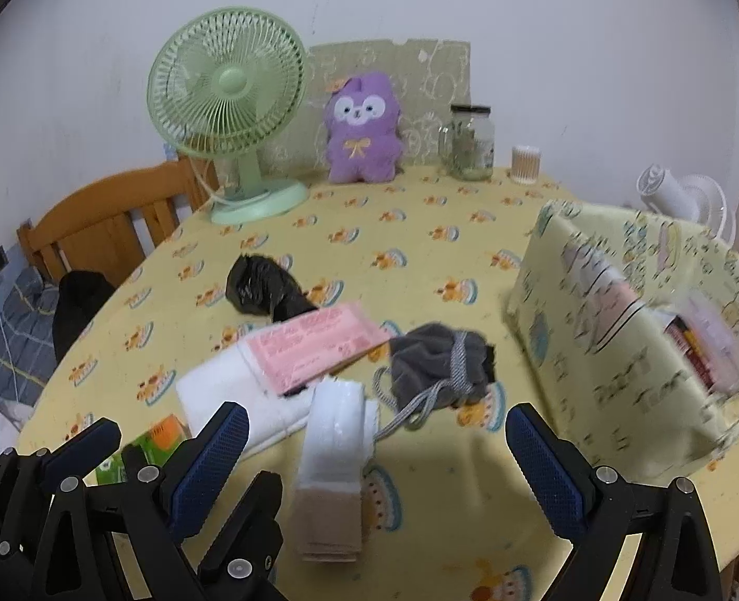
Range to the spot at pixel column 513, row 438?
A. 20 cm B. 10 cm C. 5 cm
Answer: B.
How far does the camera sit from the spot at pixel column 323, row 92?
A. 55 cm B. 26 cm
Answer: A.
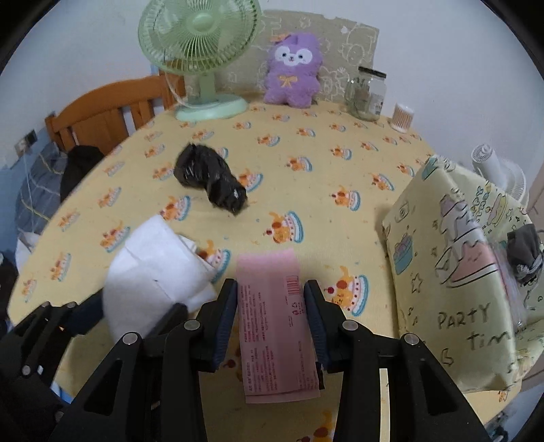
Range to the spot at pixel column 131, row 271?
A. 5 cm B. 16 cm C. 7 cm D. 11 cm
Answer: D.
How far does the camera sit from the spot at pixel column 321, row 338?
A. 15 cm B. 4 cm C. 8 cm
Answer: C.
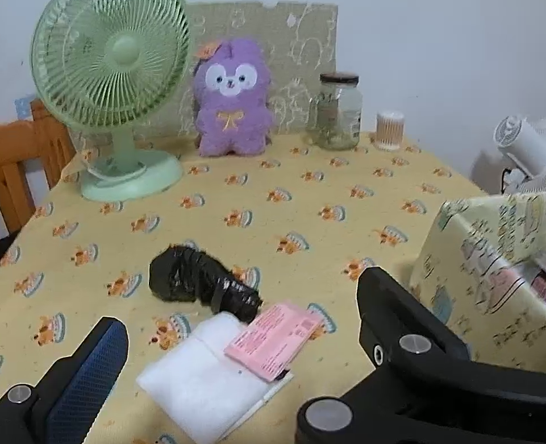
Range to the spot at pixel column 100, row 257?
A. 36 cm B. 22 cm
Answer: A.
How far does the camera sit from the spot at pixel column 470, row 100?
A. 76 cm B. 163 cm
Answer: A.
